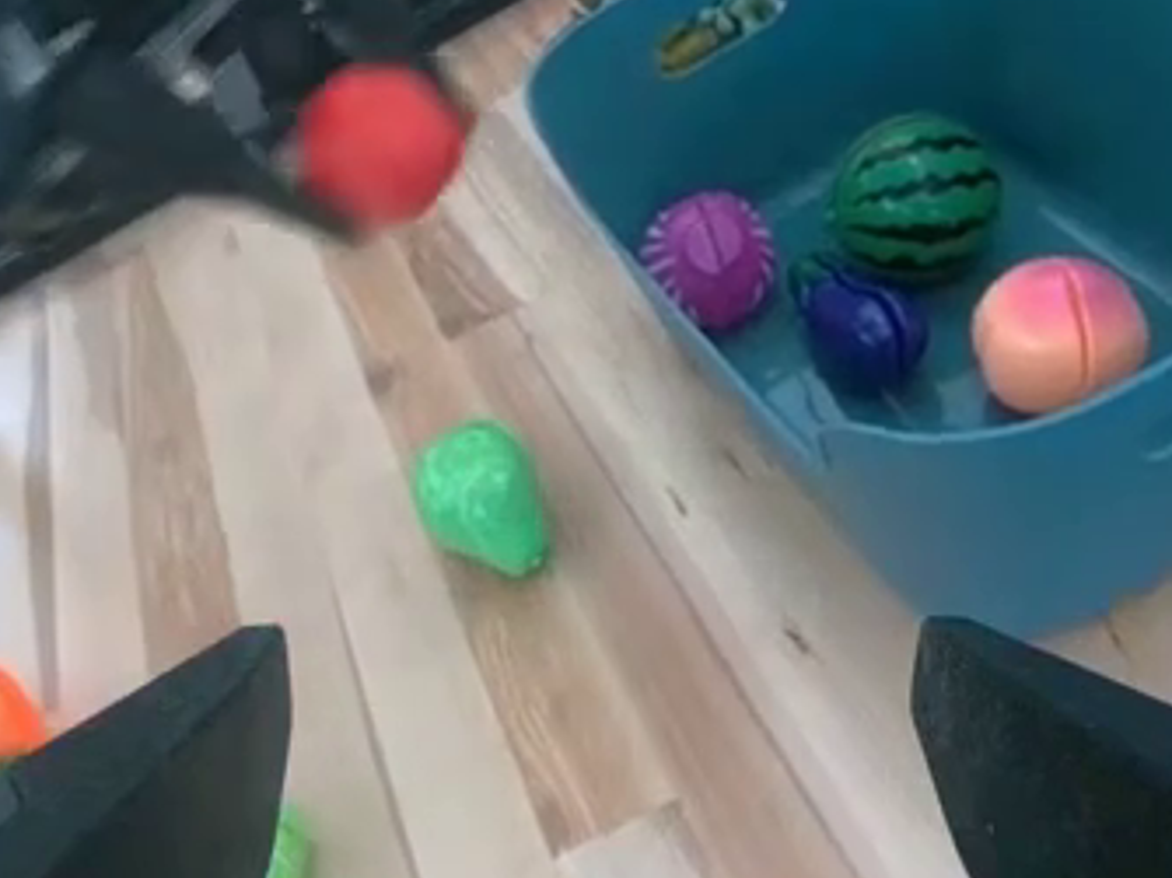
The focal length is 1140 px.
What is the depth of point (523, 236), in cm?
57.3
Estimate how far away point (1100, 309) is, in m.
0.35
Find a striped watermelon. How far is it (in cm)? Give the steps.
Pixel: (918, 183)
Edge pixels: (840, 168), (989, 228)
Size in pixels = √((989 - 840)² + (228 - 168)²) = 161 px
True size ≈ 5.8 cm
Depth = focal length · true size / size in pixels = 1140 · 5.8 / 161 = 41.1 cm
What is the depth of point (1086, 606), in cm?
32.7
